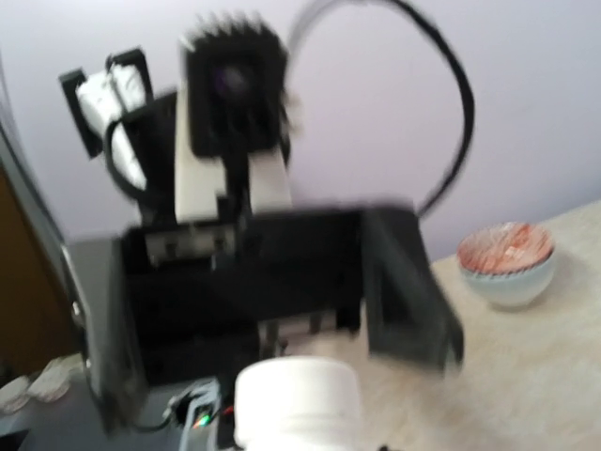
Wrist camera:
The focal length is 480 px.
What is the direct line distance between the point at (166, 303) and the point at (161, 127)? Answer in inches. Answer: roughly 4.1 in
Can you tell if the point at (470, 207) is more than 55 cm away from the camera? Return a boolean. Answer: true
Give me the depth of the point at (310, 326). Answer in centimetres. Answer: roughly 20.5 cm
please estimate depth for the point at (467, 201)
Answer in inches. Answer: roughly 29.8 in
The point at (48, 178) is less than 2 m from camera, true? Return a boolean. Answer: true
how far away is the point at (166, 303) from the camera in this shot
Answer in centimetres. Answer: roughly 18.3 cm
